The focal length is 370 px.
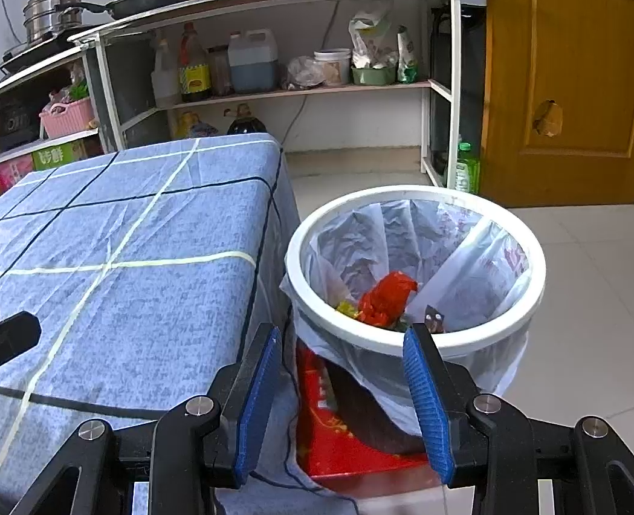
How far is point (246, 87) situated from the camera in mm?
1157

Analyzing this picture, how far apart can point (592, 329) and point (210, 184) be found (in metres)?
0.863

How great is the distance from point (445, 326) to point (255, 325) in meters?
0.249

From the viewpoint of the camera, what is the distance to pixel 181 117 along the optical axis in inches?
50.56

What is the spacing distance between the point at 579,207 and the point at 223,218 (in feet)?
4.255

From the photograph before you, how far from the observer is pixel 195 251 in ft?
1.066

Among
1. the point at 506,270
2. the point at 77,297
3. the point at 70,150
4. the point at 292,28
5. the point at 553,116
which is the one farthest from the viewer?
the point at 292,28

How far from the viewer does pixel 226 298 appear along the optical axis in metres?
0.267

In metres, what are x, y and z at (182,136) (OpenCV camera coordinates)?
(-0.515, -0.454, 1.299)

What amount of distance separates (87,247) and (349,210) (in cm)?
29.9

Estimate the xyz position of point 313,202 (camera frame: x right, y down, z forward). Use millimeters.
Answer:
(-11, -194, 1302)

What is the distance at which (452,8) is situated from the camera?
73.8cm

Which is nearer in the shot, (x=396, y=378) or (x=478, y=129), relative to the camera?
(x=396, y=378)

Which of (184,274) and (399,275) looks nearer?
(184,274)

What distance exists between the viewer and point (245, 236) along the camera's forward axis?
33.7 cm

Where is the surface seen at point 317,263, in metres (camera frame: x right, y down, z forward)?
(0.000, 0.006, 0.379)

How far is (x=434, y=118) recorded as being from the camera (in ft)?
4.006

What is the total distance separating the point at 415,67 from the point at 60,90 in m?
1.224

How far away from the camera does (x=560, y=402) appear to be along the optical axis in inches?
22.44

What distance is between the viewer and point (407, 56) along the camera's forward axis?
1057 mm

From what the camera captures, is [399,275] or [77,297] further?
[399,275]

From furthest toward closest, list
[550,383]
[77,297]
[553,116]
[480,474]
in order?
[553,116] > [550,383] > [77,297] > [480,474]

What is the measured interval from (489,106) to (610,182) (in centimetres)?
61.4
